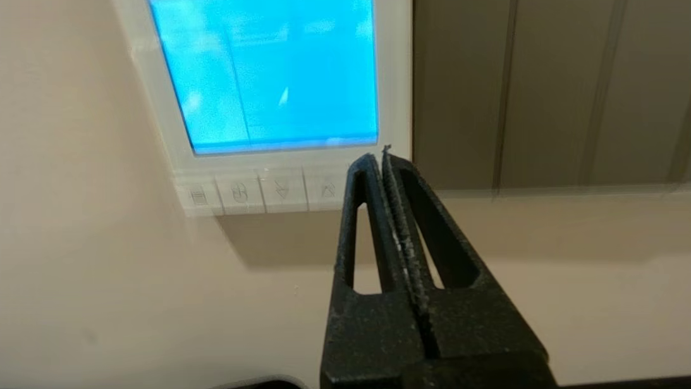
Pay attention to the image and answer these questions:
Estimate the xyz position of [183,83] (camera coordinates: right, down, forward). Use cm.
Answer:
(-4.9, -3.4, 12.1)

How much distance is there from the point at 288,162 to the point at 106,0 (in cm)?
7.6

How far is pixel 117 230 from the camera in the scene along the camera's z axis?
170 mm

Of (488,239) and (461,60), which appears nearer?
(461,60)

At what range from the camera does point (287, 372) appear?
218 millimetres

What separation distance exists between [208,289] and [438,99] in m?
0.133

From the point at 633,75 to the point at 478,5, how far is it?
5.0cm

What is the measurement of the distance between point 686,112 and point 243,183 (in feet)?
0.453

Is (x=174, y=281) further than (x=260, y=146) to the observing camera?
Yes

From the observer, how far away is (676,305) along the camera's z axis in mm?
187

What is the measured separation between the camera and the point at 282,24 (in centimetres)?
11.3

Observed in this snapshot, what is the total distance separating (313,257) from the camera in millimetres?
176

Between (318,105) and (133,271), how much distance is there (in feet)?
0.402

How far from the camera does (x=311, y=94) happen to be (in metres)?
0.123

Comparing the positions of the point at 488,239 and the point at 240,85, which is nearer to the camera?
the point at 240,85

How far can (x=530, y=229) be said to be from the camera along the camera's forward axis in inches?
6.55

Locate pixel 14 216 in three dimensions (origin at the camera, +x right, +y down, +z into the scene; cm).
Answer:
(-14.1, 0.9, 16.6)

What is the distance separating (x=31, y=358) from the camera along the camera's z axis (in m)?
0.216

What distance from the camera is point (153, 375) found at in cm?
22.1

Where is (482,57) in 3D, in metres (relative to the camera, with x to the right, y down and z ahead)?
(0.039, -0.039, 0.118)

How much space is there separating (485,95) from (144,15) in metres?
0.101
